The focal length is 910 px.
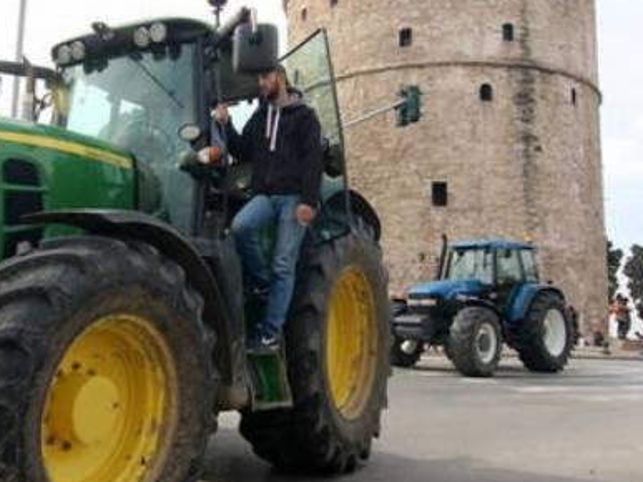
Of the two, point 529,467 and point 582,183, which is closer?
point 529,467

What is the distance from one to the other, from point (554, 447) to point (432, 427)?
128 cm

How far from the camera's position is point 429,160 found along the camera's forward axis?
39.0 meters

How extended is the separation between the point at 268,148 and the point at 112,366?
6.07ft

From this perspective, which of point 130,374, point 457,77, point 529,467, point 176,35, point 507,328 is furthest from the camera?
point 457,77

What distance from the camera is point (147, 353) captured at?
150 inches

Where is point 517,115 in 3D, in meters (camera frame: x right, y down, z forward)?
(8.14, -5.28, 39.13)

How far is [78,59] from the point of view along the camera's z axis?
535 centimetres

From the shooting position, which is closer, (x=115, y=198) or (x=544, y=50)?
(x=115, y=198)

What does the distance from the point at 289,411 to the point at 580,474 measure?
2.14m

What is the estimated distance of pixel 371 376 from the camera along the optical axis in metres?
6.24

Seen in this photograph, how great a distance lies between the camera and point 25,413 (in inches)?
121

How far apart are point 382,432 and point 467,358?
7.37m

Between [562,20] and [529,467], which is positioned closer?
[529,467]

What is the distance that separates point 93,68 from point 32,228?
65.9 inches

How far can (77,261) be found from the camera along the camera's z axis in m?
3.37

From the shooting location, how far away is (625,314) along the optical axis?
33.6m

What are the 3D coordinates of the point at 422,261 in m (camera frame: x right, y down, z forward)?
(4.19, 0.85, 39.02)

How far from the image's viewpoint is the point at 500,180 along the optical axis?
3900 centimetres

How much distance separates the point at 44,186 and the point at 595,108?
42.5 m

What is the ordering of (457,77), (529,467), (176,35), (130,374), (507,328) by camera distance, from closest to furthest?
(130,374)
(176,35)
(529,467)
(507,328)
(457,77)

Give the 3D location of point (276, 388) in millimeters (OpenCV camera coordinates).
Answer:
(-247, 794, 4976)

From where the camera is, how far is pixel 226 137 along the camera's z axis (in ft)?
17.3
